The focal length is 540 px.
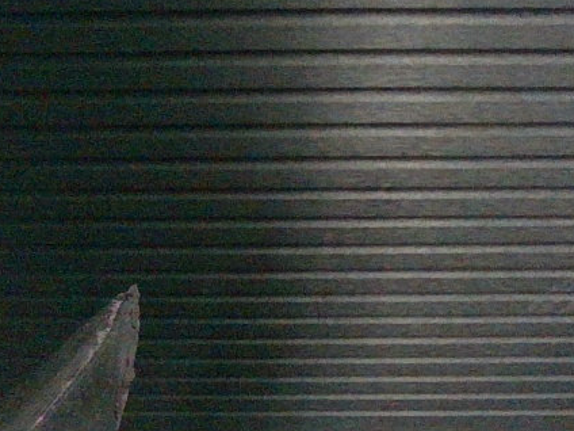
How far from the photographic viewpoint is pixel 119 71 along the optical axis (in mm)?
307

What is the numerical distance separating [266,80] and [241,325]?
19.7 centimetres

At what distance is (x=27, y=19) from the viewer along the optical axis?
0.294 metres

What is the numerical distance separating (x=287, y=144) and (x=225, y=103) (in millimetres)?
45

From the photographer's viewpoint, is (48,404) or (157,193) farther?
(157,193)

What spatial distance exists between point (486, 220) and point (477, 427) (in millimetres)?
213

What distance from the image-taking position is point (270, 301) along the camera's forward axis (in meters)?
0.401

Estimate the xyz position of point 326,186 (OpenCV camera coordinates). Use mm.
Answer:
(26, -19, 347)

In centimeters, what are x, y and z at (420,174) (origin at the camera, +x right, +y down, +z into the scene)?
(8.5, -2.6, 34.1)

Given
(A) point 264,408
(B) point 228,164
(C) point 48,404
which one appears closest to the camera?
(C) point 48,404

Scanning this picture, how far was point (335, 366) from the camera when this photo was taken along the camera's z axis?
43.5cm

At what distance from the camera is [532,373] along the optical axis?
0.429m

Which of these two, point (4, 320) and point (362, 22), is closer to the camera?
point (362, 22)

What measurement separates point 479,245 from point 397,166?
87 millimetres

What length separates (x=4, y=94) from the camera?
0.319 m

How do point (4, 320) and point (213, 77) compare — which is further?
point (4, 320)

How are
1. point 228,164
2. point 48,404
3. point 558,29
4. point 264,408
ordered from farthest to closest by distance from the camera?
point 264,408 > point 228,164 > point 558,29 > point 48,404

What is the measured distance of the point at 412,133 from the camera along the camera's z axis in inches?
12.77

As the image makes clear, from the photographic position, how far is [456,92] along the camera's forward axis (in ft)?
1.016

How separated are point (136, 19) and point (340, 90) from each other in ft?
0.393

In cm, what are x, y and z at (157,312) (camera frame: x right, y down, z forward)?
(-9.6, 7.2, 41.2)

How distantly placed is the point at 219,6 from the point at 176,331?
247 millimetres

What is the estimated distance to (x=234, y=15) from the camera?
28.9 centimetres
